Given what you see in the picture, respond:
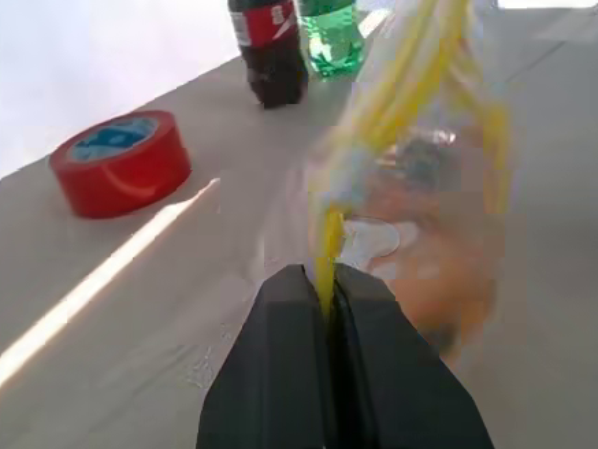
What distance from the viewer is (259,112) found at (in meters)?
0.585

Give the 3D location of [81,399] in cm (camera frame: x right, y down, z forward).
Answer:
(-11.6, 9.3, 27.8)

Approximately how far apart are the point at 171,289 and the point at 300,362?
29.0 centimetres

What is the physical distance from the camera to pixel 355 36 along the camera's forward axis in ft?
1.972

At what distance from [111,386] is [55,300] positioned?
0.369ft

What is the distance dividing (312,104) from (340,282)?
1.651ft

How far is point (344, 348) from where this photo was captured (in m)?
0.074

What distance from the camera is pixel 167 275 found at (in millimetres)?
360

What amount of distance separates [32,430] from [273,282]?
243 mm

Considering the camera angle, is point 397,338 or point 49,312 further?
point 49,312

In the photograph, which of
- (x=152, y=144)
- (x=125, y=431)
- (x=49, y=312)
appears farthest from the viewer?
(x=152, y=144)

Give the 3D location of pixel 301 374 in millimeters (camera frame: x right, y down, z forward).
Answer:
(0, 18, 66)

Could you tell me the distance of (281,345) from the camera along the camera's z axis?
0.070 metres

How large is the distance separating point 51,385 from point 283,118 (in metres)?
0.352

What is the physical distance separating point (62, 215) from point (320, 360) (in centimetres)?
46.8

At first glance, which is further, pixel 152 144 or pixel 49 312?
pixel 152 144

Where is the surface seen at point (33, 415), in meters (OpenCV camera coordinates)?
(-0.141, 0.102, 0.275)

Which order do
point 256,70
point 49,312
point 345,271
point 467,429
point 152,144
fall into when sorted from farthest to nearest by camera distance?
1. point 256,70
2. point 152,144
3. point 49,312
4. point 345,271
5. point 467,429

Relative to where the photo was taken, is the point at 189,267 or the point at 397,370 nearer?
the point at 397,370

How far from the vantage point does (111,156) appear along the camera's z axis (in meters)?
0.440

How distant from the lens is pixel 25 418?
27.5cm

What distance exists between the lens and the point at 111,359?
0.300m

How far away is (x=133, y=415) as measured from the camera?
0.857 ft
